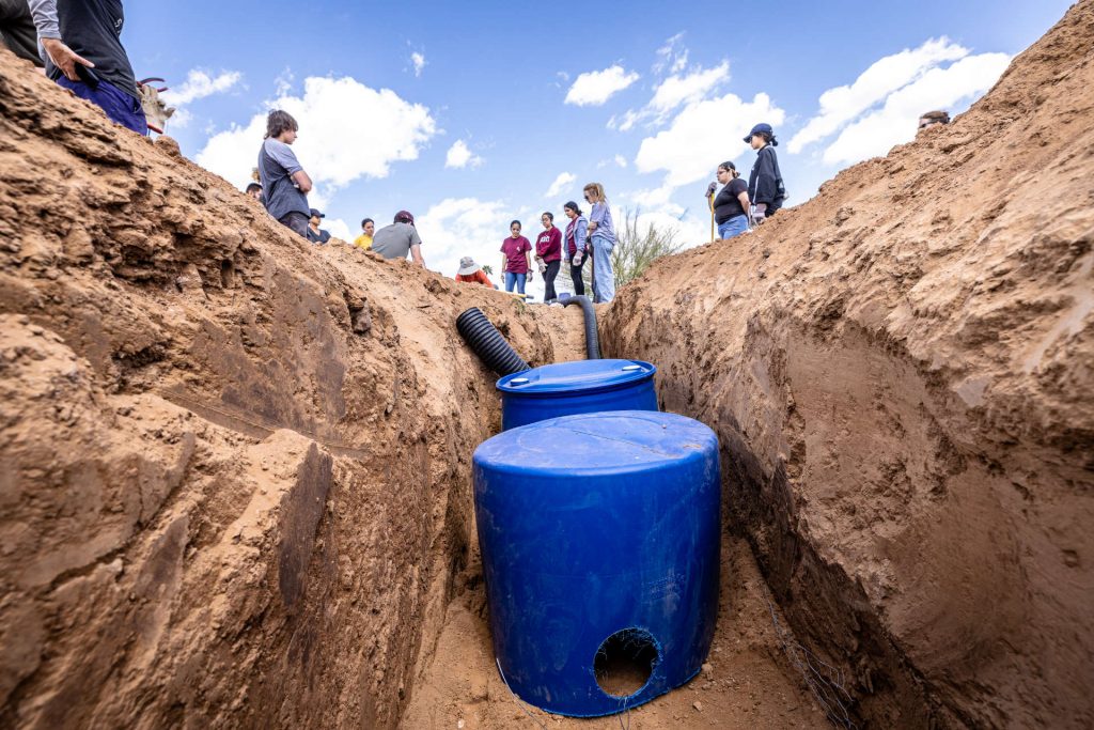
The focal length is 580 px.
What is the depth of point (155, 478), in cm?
86.9
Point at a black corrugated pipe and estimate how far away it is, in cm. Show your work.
Pixel: (489, 343)
Edge pixels: (460, 314), (516, 371)
Span in the image = √((516 − 460)² + (371 − 314)²) = 80 px
True span ≈ 32.9 cm
Distance from the camera = focal length × true span ÷ span in the image = 580 × 32.9 ÷ 80 = 238.5 cm
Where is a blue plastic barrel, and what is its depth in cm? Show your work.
Pixel: (600, 557)
Edge pixels: (590, 715), (607, 413)
Span in the image = √((607 − 590)² + (715 − 413)²) = 302 px
True span ≈ 69.1 cm
Distance from the camera = focal length × true span ÷ span in the image = 580 × 69.1 ÷ 302 = 132.7 cm
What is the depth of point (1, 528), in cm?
74.8
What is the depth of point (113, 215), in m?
0.95
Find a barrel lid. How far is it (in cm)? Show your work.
Pixel: (597, 444)
Edge pixels: (474, 452), (716, 437)
Span in the image = √((716 − 474)² + (452 − 437)²) = 242 px
True span ≈ 58.4 cm
Distance from the camera = focal length × true span ÷ span in the image = 580 × 58.4 ÷ 242 = 140.0 cm
